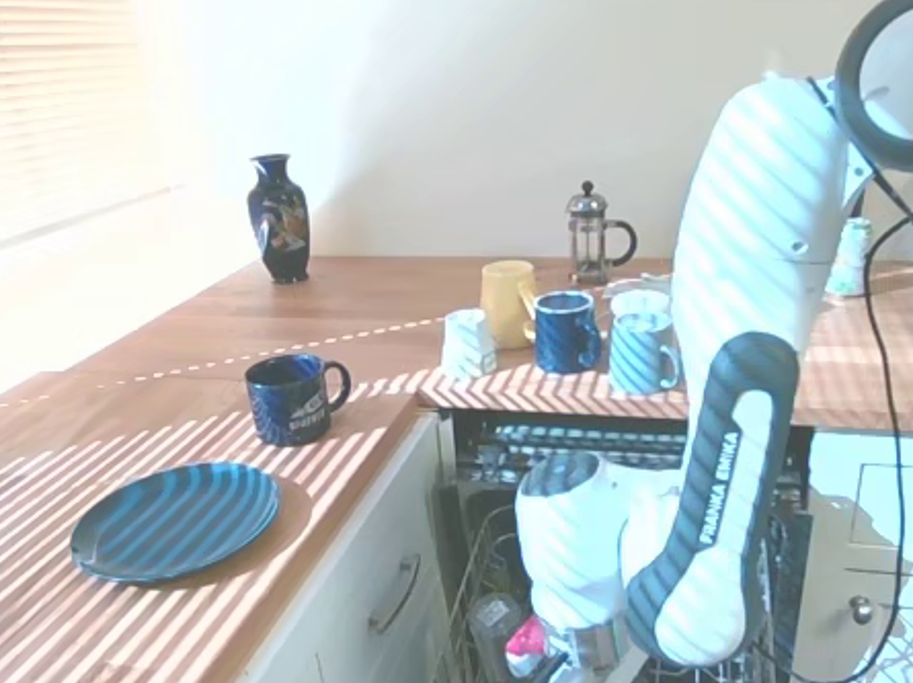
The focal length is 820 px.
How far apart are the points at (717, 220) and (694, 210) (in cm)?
2.2
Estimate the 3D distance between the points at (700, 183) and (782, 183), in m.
0.056
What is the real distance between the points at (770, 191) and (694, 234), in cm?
5.8
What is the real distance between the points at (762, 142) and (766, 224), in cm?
5.1
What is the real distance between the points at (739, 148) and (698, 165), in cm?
3.9
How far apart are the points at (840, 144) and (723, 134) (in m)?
0.071
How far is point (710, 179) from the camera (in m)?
0.543
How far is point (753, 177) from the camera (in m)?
0.521
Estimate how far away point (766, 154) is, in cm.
51.5
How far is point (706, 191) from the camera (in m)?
0.546
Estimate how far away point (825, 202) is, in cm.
52.2
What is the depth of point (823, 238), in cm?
53.2
